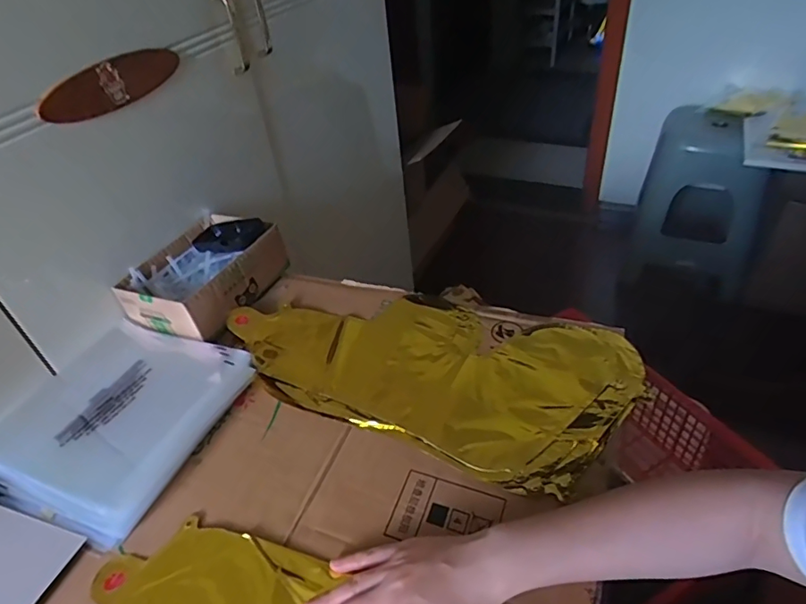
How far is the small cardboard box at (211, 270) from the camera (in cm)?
68.2
